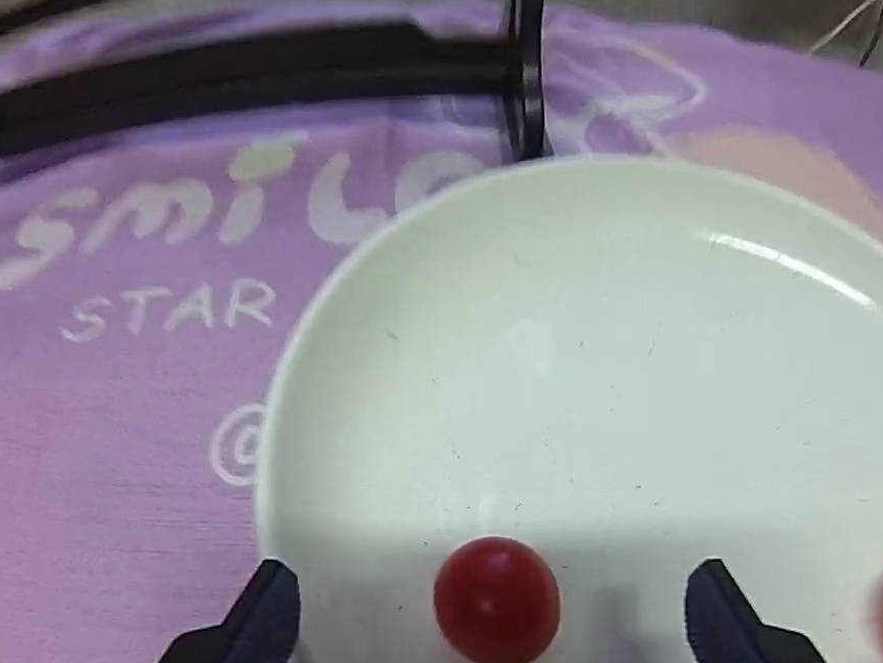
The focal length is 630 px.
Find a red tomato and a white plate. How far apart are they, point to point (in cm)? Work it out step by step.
Red tomato: at (497, 603), depth ≈ 13.5 cm
White plate: at (655, 307), depth ≈ 22.3 cm
Offset in the image plane ≈ 9.9 cm
Depth offset = 22.3 - 13.5 = 8.8 cm
Distance = √(offset in the image plane² + depth offset²) = √(9.9² + 8.8²) = 13.2 cm
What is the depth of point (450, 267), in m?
0.209
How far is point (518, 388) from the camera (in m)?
0.201
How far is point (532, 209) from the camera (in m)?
0.222
